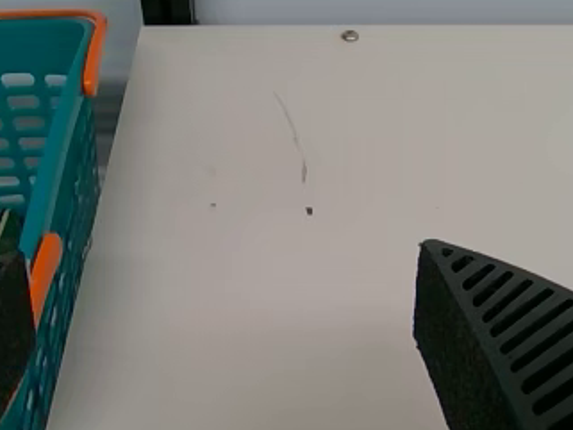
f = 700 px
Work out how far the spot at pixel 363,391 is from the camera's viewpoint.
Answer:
34.0 centimeters
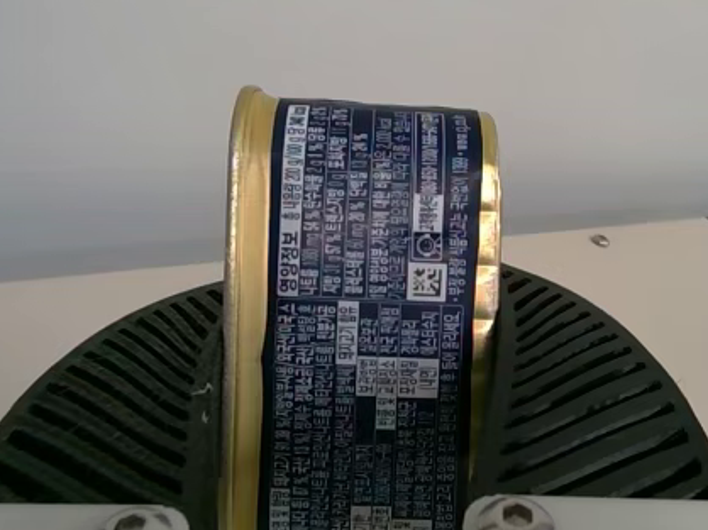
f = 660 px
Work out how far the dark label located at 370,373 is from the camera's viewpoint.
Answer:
11.0 centimeters
